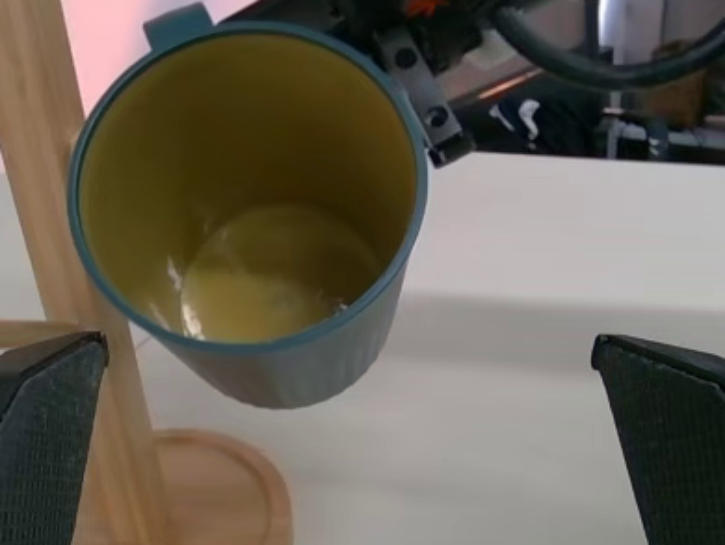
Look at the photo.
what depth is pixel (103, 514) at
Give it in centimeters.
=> ~28.7 centimeters
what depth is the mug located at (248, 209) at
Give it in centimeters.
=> ~21.7 centimeters
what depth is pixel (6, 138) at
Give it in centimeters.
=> ~21.5 centimeters
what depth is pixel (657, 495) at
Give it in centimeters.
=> ~8.9 centimeters
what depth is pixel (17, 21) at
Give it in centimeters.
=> ~20.2 centimeters
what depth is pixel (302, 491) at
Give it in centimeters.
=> ~32.4 centimeters
